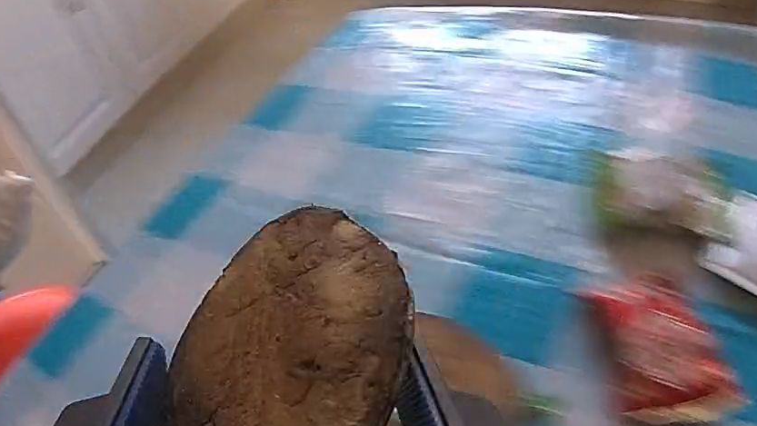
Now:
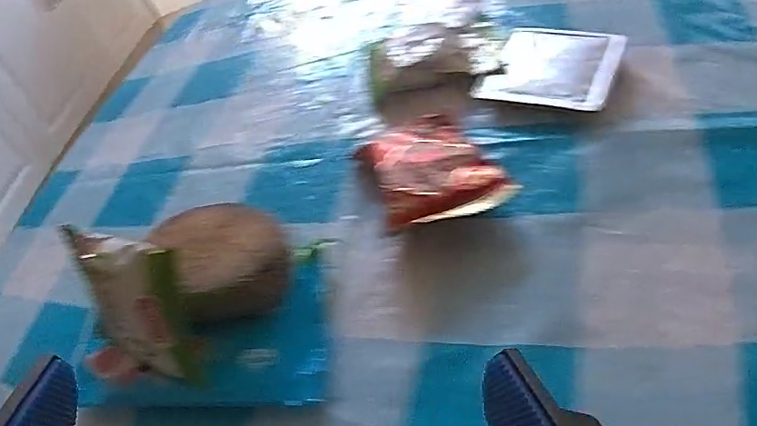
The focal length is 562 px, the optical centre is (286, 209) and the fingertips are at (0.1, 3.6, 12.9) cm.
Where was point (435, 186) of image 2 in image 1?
[676, 376]
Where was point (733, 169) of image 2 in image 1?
out of view
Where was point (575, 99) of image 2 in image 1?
out of view
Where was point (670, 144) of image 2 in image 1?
out of view
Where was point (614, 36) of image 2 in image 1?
out of view
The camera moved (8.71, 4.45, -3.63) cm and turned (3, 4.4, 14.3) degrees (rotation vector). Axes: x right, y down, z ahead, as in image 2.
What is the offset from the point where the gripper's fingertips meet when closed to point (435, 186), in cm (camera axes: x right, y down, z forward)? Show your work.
Same point in image 1: (676, 376)
Lens distortion: too large to triangulate
Depth by eye: about 21.2 cm
Right of the camera = (x - centre x) * depth / focal length = (435 - 286) * 21.2 / 562 = 5.6 cm
Down from the camera = (y - centre y) * depth / focal length = (186 - 209) * 21.2 / 562 = -0.9 cm
From the fingertips = (right, down, depth) - fingertips = (5.6, -0.9, 21.2) - (0.1, 3.6, 12.9) = (5.5, -4.5, 8.3) cm
If I closed now, would that point be between the fingertips? no
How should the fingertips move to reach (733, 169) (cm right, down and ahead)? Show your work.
Same point in image 1: out of view, so can't triangulate
Depth by eye: about 16.9 cm
Right of the camera: about 17.7 cm
Down from the camera: about -1.6 cm
From the fingertips = (right, down, depth) - fingertips = (17.7, -1.6, 16.9) - (0.1, 3.6, 12.9) = (17.6, -5.2, 4.0) cm
If I closed now, would that point be between the fingertips? no
